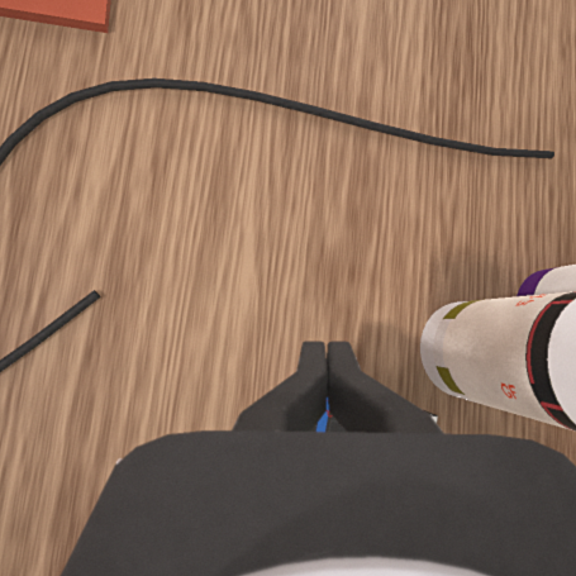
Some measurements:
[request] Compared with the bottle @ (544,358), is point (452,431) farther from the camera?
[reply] Yes
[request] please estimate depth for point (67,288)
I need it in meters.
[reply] Looks like 0.217m.
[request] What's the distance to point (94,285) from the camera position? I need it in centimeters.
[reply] I'd say 21.9cm.
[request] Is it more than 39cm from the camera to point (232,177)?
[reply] No
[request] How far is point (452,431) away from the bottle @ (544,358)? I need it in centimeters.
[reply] They're about 11.1cm apart.
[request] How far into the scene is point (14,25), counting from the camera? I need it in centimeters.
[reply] Depth: 22.3cm.
